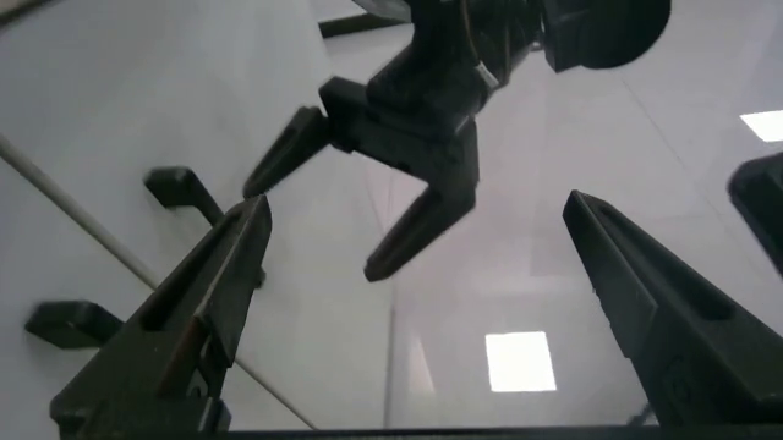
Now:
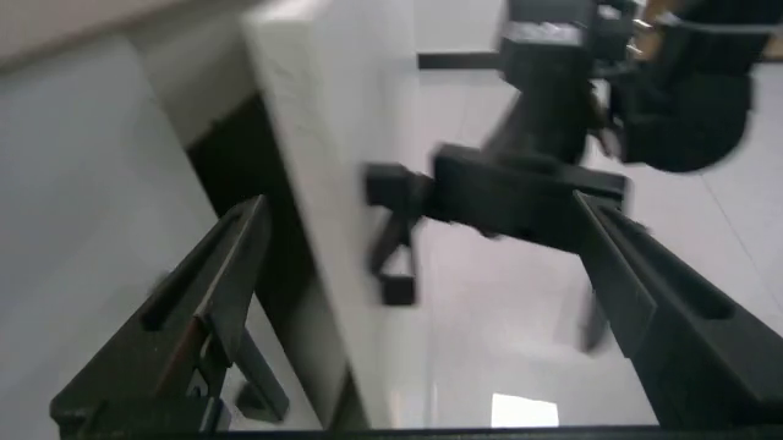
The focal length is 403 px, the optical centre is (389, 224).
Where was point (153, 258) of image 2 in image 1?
[40, 293]
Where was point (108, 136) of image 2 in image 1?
out of view
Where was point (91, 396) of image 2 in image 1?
on the gripper
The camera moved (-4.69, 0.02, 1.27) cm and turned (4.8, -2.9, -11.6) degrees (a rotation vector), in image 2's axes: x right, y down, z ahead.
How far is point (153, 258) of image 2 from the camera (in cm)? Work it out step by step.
In image 1: (40, 293)
Lens distortion: small
With the camera's turn undone = (40, 293) rotated by (-4.8, 2.9, 11.6) degrees = (61, 256)
Disparity in x = 61 − 153 = -92 px
Pixels from centre = 61 − 389 = -328 px
Depth = (focal length × move right − pixels from centre × move ahead) / disparity = (403 × (-4.69) − (-328) × 1.27) / (-92) = (-1890.07 − (-416.56)) / (-92) = -1473.51 / (-92) = 16.0 cm
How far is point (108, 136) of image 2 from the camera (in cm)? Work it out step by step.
In image 1: out of view, so can't triangulate
Depth ≈ 13.2 cm
